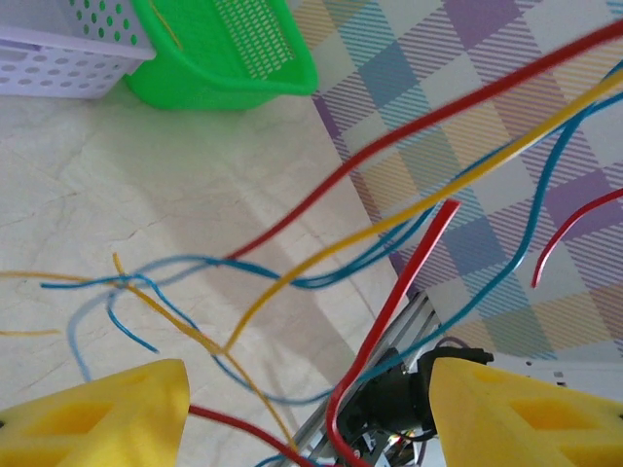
Q: Ignoring left-right and up-down, how far ahead of the fingers along the gripper's axis is the white basket seen at (63,48)?
A: Around 21.0 cm forward.
Q: Is the gripper more to the left than the white basket seen at (63,48) is? Answer yes or no.
A: No.
